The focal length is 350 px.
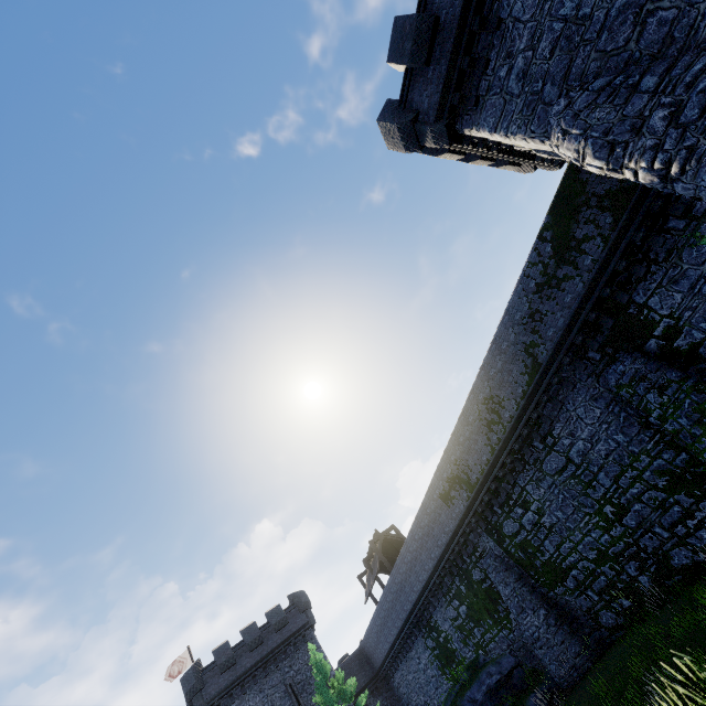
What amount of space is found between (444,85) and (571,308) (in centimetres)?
937

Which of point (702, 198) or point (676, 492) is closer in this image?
point (702, 198)

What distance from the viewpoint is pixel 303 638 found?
3300cm

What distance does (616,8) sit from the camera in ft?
29.3

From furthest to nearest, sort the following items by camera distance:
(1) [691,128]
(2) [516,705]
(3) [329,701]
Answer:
(3) [329,701]
(2) [516,705]
(1) [691,128]

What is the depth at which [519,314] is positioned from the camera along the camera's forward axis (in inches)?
601

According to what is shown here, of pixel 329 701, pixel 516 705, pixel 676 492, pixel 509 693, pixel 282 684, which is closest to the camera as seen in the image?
pixel 676 492

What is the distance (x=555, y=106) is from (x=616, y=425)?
11.4 m

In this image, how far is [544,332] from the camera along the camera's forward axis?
47.9 ft

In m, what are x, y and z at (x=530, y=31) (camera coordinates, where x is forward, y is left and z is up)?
(10.48, -5.26, 9.55)

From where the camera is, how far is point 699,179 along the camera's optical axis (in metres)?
8.20

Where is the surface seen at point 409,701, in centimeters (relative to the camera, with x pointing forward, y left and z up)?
(3078, -495, -3035)

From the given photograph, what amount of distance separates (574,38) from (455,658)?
33471 millimetres

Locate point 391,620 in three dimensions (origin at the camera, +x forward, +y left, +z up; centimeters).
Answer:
(2928, -316, -2219)

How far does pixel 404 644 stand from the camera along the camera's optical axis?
29.5 metres

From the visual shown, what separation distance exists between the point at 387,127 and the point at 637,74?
8.16m

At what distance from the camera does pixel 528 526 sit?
17750 mm

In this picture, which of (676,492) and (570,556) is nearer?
(676,492)

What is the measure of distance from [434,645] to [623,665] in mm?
17775

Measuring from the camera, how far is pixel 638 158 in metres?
8.90

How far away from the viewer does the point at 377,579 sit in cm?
3123

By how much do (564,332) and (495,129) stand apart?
7.89 meters
